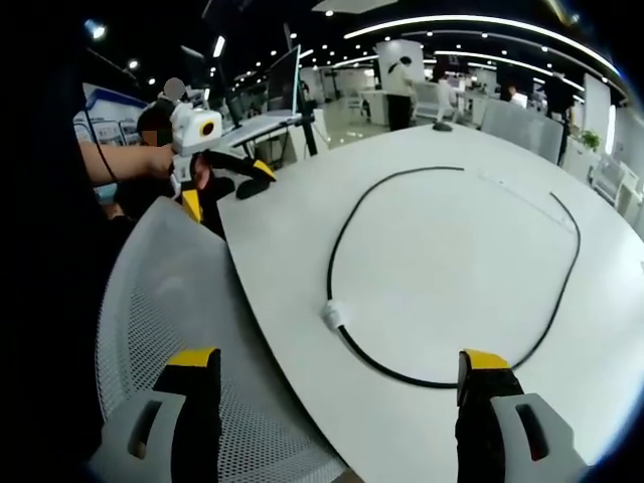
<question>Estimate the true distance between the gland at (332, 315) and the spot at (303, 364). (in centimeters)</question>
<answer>About 6.5 cm</answer>
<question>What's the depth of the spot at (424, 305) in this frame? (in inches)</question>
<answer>About 9.0 in</answer>
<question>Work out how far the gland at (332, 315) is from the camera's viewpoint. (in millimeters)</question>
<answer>About 233 mm</answer>
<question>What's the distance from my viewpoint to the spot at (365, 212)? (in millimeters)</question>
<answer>About 376 mm</answer>
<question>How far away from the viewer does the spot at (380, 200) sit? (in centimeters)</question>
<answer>About 39.7 cm</answer>
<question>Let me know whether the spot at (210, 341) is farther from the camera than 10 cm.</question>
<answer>Yes</answer>
